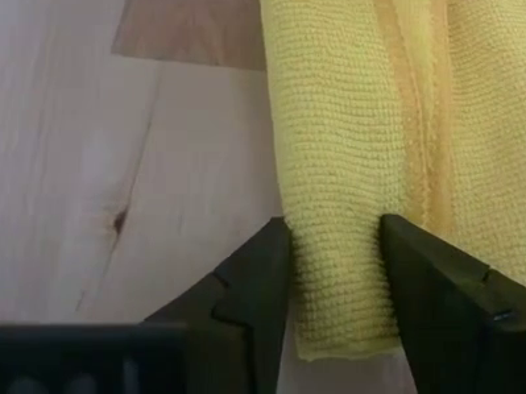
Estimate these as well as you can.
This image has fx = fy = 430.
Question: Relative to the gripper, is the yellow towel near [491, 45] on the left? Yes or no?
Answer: no

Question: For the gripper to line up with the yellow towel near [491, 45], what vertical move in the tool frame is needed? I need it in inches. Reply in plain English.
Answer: Looking through the wrist camera, the vertical separation between the gripper's forward line and the yellow towel near [491, 45] is 1.7 inches up.

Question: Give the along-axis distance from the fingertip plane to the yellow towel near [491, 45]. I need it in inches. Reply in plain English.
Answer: Along the tool axis, the yellow towel near [491, 45] sits beyond the tool tip by 0.9 inches.

